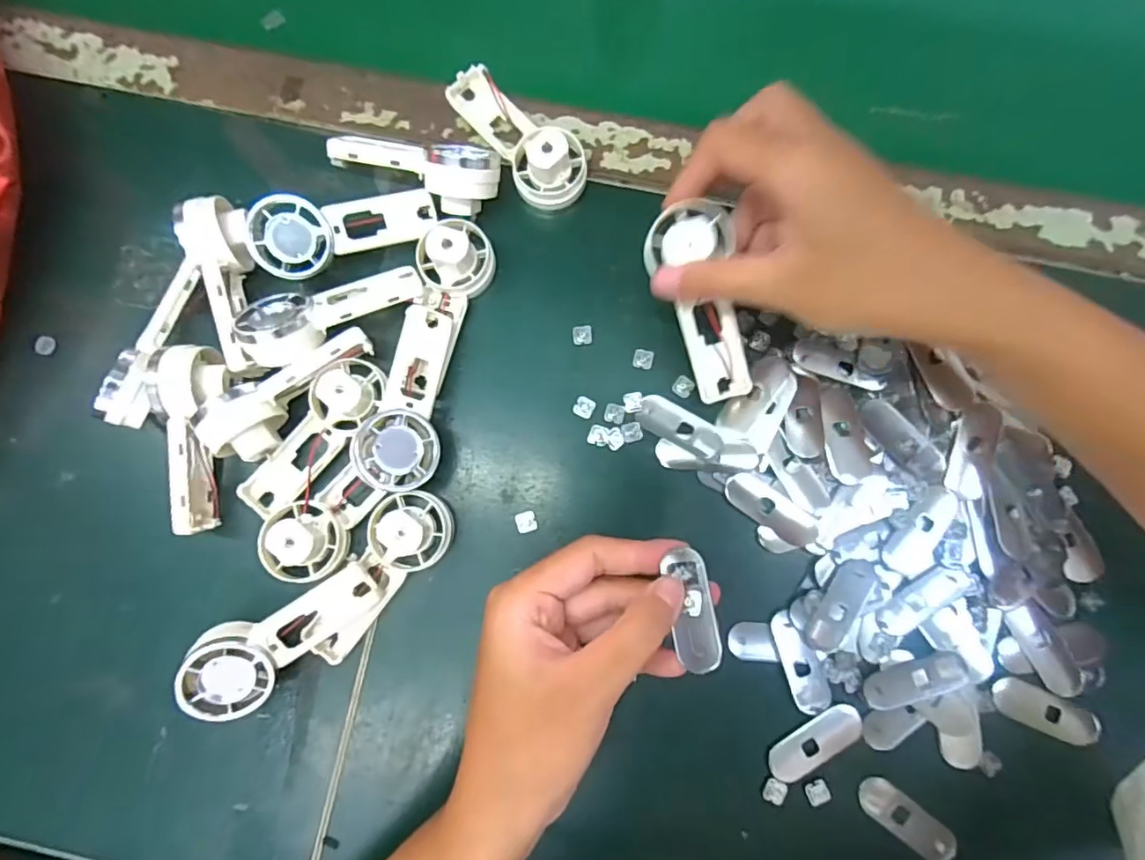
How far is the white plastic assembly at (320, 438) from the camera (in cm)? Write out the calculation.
Edge pixels: (372, 362), (250, 508)
True size ≈ 9.6 cm
Size in the image = √((372 − 250)² + (508 − 362)²) = 190 px
Focal length ≈ 560 px
Distance = focal length × true size ÷ size in the image = 560 × 9.6 ÷ 190 = 28.3 cm
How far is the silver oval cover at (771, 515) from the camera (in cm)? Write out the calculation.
Edge pixels: (729, 477), (814, 543)
True size ≈ 5.5 cm
Size in the image = √((814 − 729)² + (543 − 477)²) = 108 px
Distance = focal length × true size ÷ size in the image = 560 × 5.5 ÷ 108 = 28.5 cm
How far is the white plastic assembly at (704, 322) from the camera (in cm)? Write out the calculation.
Edge pixels: (683, 201), (708, 404)
True size ≈ 9.8 cm
Size in the image = √((708 − 683)² + (404 − 201)²) = 205 px
Distance = focal length × true size ÷ size in the image = 560 × 9.8 ÷ 205 = 26.8 cm
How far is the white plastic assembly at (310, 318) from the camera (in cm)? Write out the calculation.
Edge pixels: (242, 351), (412, 266)
True size ≈ 9.6 cm
Size in the image = √((412 − 242)² + (351 − 266)²) = 190 px
Distance = focal length × true size ÷ size in the image = 560 × 9.6 ÷ 190 = 28.3 cm
